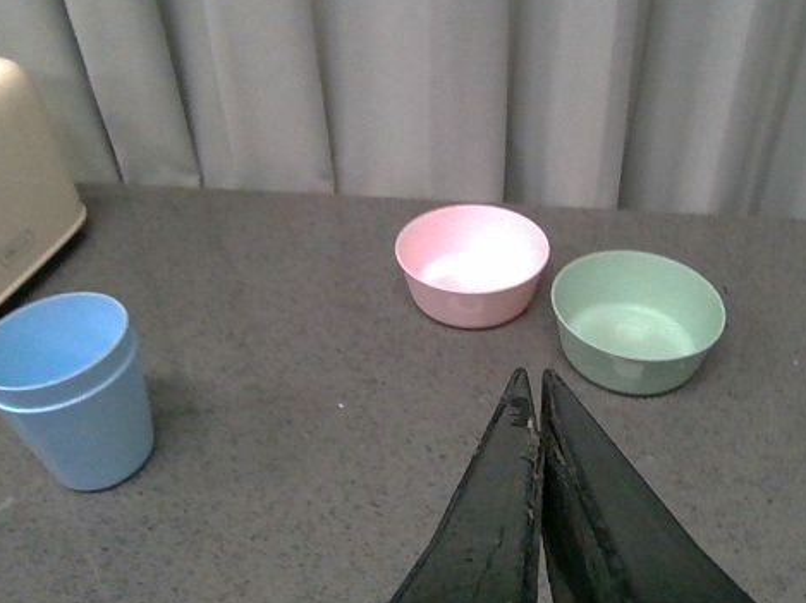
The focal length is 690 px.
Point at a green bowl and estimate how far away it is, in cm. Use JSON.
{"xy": [640, 318], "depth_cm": 52.3}
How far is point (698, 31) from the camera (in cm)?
60.6
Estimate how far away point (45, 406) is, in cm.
34.4
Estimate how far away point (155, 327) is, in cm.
52.4
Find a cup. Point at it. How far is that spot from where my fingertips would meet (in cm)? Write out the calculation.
Where the fingertips would meet: pixel (513, 387), depth ~ 10.0 cm
Cup: pixel (98, 409), depth ~ 36.0 cm
Ahead = object depth - fingertip depth = 36.0 - 10.0 = 26.0 cm
Right of the fingertips ~ -19.9 cm
Down from the fingertips ~ 7.1 cm
Straight-line distance = sqrt(ahead**2 + right**2 + down**2) = sqrt(26.0**2 + (-19.9)**2 + 7.1**2) = 33.5 cm
